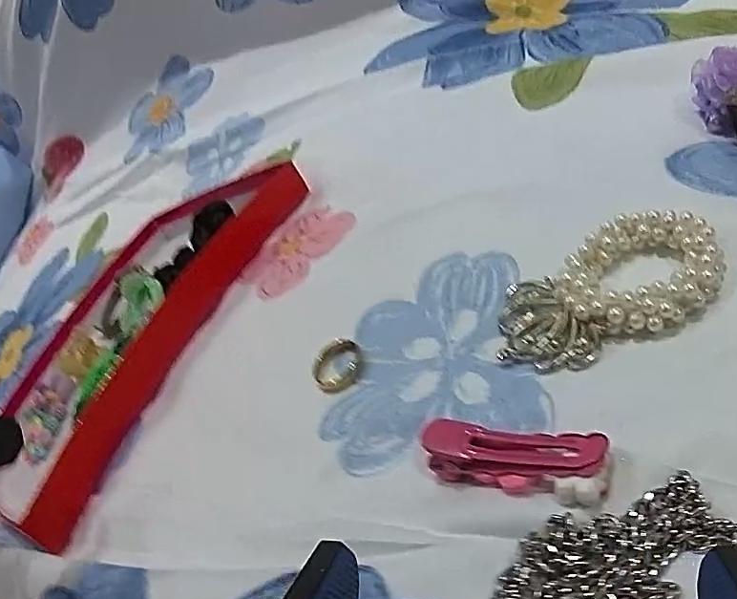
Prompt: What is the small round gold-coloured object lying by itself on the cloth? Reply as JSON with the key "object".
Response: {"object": "ring"}

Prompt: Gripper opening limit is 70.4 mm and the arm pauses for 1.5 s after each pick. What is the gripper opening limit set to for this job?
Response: The gripper opening limit is 70.4 mm.

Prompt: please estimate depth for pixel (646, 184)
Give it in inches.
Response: The camera sees pixel (646, 184) at a depth of 9.2 in.

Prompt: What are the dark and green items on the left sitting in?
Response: A red-sided box

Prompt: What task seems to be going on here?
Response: Sorting or picking up jewelry and hair accessories

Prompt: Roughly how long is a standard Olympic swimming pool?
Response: 50 metres

